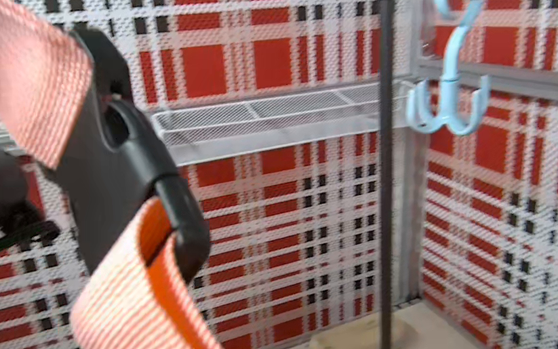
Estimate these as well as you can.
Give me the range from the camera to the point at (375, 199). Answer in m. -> It's 0.932 metres away.
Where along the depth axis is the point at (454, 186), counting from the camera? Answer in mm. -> Around 847 millimetres.
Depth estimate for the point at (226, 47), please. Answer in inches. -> That's 28.6 inches.
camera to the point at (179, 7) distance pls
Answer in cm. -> The point at (179, 7) sits about 68.4 centimetres away.
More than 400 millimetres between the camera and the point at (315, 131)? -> yes
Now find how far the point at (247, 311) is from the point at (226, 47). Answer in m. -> 0.460 metres
